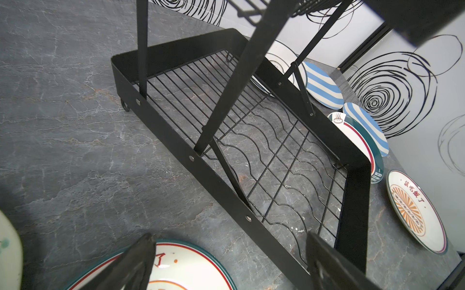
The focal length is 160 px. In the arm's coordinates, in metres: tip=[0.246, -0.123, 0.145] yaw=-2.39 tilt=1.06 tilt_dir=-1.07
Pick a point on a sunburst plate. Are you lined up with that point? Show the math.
Sunburst plate: pixel (191, 261)
Where the gripper would land, going straight down: (188, 244)
Error right in the picture ≈ 0.005 m
Error up in the picture ≈ -0.015 m
Picture right, in the arm's axes = (cos(yaw), sin(yaw)) = (cos(-2.39), sin(-2.39)) = (-0.731, -0.683)
Picture up, in the arm's axes = (-sin(yaw), cos(yaw)) = (0.683, -0.731)
Move = error right × picture right + error up × picture up = 0.005 × (-0.731, -0.683) + (-0.015) × (0.683, -0.731) = (-0.014, 0.008) m
Goal = tip + move = (0.246, -0.123) + (-0.014, 0.008) = (0.232, -0.115) m
Length of the move = √((-0.014)² + 0.008²) = 0.016 m
Lined up (within 0.02 m)? 0.016 < 0.02, so yes
